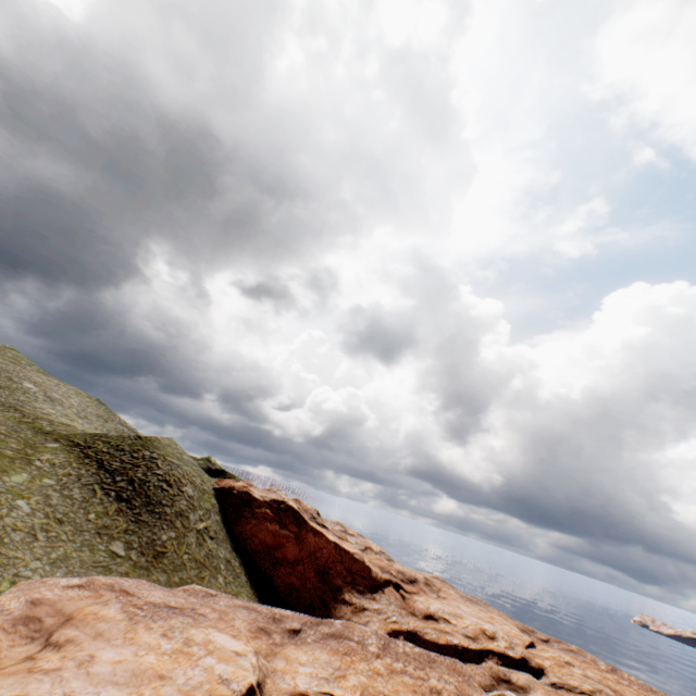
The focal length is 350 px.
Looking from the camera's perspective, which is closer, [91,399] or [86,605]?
[86,605]

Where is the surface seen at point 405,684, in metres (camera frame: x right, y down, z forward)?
(3.98, 23.48, 24.28)

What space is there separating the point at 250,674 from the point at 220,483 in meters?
32.5

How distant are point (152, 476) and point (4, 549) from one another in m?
15.0

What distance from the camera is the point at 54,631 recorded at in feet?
58.7

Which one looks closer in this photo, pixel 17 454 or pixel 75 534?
pixel 75 534

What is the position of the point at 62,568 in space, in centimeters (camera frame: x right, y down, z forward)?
(-1924, 1484, 2345)

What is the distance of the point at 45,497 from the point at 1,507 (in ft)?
12.0

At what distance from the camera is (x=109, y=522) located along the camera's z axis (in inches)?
1180

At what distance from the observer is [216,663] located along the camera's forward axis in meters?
19.2

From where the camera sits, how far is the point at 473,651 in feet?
120

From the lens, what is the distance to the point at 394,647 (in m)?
27.8

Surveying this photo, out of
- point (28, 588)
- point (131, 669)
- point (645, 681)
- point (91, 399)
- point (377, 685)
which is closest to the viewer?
point (131, 669)

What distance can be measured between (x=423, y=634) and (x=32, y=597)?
3595 cm

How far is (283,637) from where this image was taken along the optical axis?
25.7 m

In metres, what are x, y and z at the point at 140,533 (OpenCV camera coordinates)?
(-18.19, 16.28, 30.56)

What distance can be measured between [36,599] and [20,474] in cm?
1514

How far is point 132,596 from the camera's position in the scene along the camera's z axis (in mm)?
22297

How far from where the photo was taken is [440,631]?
128 ft

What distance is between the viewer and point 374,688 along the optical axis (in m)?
23.0

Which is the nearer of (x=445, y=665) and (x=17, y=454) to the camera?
(x=445, y=665)

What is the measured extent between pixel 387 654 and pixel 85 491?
29.4m

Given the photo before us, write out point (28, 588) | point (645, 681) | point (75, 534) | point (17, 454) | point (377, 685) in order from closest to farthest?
point (28, 588) < point (377, 685) < point (75, 534) < point (17, 454) < point (645, 681)
